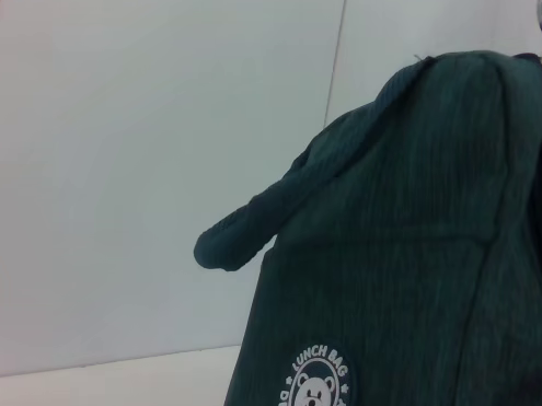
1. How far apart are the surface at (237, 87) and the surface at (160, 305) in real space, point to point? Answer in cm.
21.1 cm
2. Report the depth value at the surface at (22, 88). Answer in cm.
46.3 cm
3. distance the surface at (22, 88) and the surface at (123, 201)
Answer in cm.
12.3 cm
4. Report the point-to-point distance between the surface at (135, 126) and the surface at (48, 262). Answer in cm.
12.6 cm
